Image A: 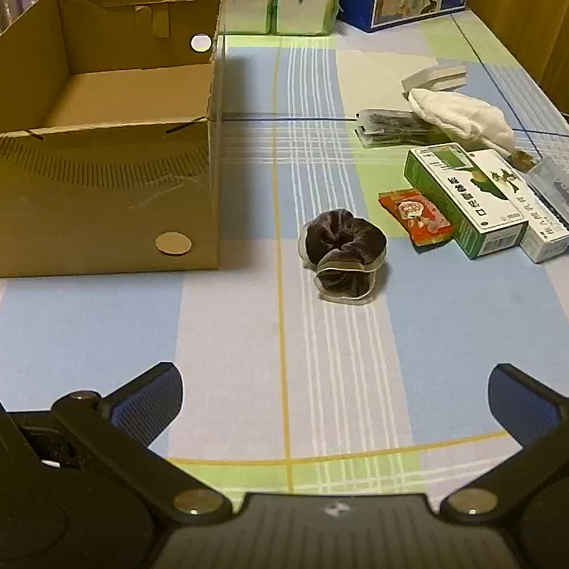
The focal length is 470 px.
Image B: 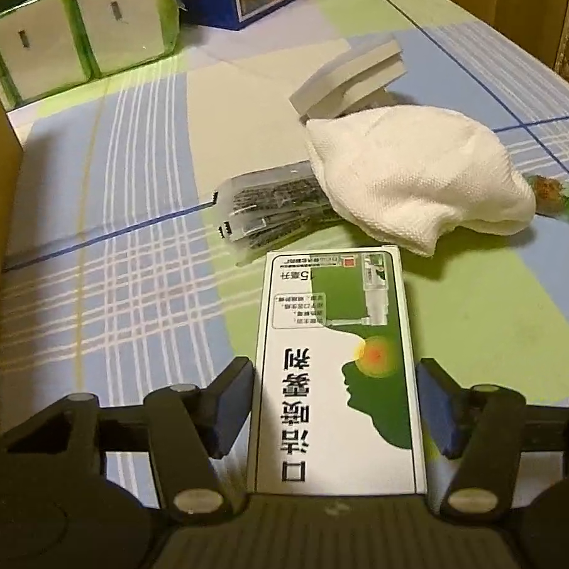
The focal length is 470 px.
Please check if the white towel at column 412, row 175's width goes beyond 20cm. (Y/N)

N

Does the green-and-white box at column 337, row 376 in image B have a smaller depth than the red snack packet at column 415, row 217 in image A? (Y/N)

Y

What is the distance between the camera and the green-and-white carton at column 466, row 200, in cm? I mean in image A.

37.9cm

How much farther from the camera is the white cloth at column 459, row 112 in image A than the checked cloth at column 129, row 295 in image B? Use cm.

21.3cm

